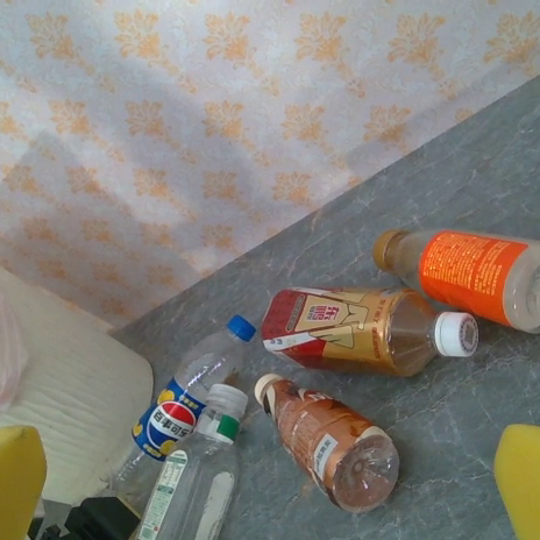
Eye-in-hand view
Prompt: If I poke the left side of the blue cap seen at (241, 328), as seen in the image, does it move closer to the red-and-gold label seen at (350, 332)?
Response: yes

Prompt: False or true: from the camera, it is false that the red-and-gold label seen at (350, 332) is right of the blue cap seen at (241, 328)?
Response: false

